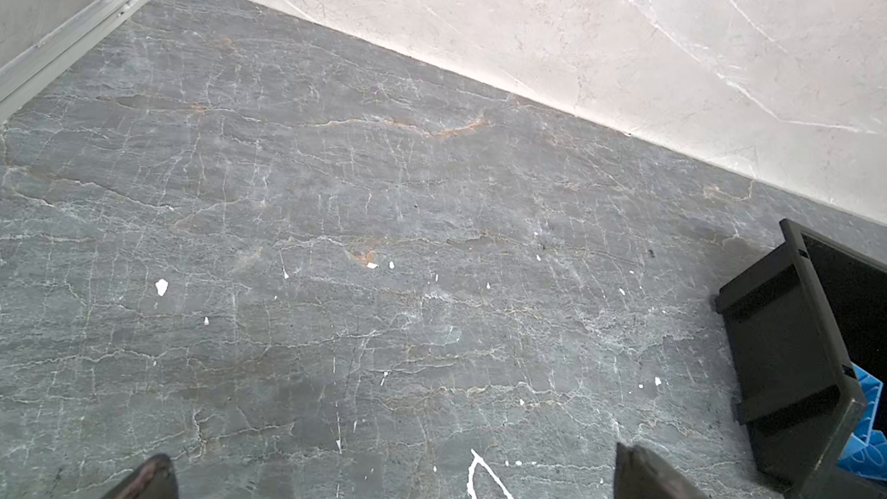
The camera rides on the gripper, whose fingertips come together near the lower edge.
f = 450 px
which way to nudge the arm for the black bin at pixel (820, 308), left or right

Right for the black bin at pixel (820, 308).

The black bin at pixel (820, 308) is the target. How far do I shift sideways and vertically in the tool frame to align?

It's 26.9 centimeters to the right and 8.1 centimeters down.

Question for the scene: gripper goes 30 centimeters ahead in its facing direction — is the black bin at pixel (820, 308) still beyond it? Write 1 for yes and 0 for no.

0

